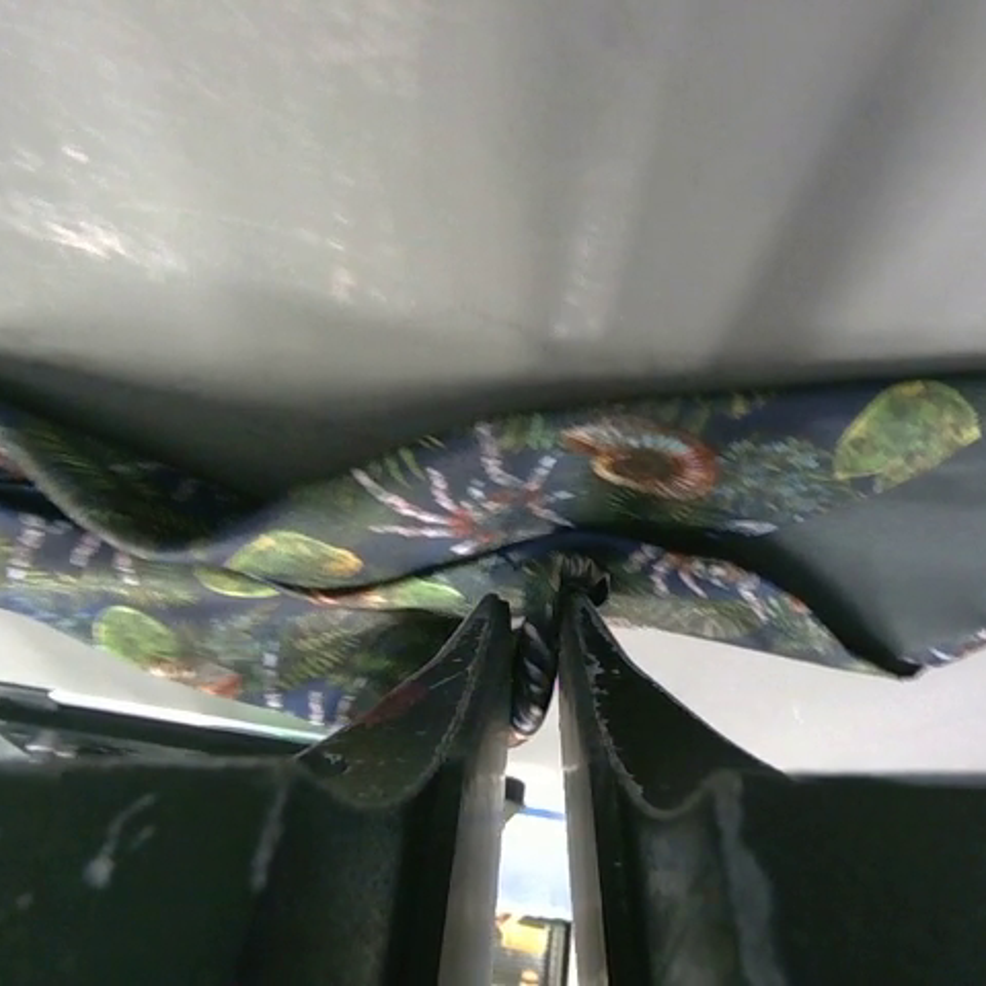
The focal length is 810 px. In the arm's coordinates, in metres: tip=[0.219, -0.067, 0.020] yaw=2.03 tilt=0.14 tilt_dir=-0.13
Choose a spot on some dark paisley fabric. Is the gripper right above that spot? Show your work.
Dark paisley fabric: at (300, 604)
Spot straight below the gripper: (539, 561)
Offset right in the image ≈ -0.045 m
Offset up in the image ≈ -0.005 m
Image right, in the arm's axes = (cos(yaw), sin(yaw)) = (cos(2.03), sin(2.03)) = (-0.443, 0.896)
Image up, in the arm's axes = (-sin(yaw), cos(yaw)) = (-0.896, -0.443)
Move = offset right · image right + offset up · image up = -0.045 · (-0.443, 0.896) + (-0.005) · (-0.896, -0.443) = (0.024, -0.038) m
Goal = tip + move = (0.219, -0.067) + (0.024, -0.038) = (0.243, -0.105) m
Distance to move = √(0.024² + (-0.038)²) = 0.045 m
Lined up (within 0.02 m)? 0.045 ≥ 0.02, so no
